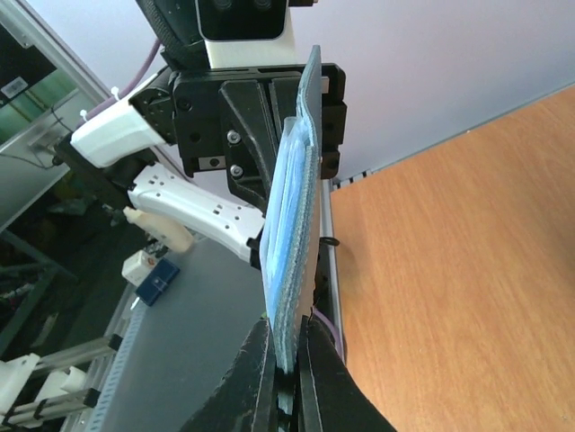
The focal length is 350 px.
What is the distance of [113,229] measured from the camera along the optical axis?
3.822 meters

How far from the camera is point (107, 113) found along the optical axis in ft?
1.274

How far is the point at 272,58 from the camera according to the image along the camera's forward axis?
193 mm

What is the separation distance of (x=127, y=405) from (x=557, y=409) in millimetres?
625

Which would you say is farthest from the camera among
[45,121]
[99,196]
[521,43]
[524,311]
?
[45,121]

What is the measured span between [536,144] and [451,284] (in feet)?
0.873

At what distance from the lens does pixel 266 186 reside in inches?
6.05

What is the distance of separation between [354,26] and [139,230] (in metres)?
3.240

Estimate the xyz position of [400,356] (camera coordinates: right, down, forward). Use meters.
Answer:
(0.139, 0.173, 0.424)

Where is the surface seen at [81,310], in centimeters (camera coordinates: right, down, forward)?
(-170.5, 80.7, 293.1)

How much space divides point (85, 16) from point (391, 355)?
0.710 metres

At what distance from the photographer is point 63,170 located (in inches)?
33.39

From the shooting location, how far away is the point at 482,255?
1.489ft

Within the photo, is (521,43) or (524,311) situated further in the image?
(521,43)

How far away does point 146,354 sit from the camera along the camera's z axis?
2.244 feet

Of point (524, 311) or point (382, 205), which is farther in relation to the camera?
point (382, 205)

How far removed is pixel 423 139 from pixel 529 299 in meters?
0.417

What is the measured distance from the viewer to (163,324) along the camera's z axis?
72.1 cm

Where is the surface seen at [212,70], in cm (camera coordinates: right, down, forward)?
(-4.0, -7.9, 19.5)

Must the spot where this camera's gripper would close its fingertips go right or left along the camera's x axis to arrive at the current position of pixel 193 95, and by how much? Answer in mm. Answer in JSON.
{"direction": "left", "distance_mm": 48}

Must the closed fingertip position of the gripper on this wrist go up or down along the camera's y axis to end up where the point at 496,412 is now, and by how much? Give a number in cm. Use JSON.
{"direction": "down", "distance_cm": 15.8}

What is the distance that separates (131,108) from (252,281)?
0.406 metres

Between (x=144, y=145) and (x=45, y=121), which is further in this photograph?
(x=45, y=121)

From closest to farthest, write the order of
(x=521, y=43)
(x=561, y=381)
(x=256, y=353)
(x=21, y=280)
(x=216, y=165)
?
1. (x=256, y=353)
2. (x=216, y=165)
3. (x=561, y=381)
4. (x=521, y=43)
5. (x=21, y=280)

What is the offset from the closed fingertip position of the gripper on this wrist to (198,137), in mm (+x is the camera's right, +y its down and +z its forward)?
(-51, -77, 107)

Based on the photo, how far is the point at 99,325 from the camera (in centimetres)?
259.1

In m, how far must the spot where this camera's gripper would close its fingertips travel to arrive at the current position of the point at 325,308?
0.449
